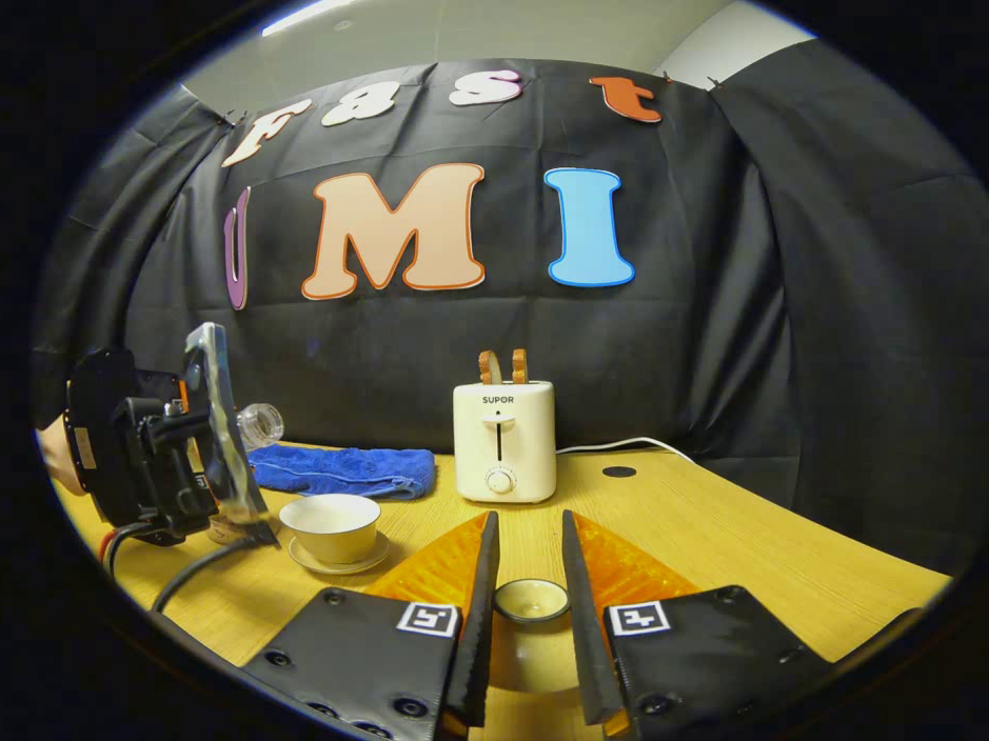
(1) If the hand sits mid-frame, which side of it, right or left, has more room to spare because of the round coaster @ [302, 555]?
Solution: Right
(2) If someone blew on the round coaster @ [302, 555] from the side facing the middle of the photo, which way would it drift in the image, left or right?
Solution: Left
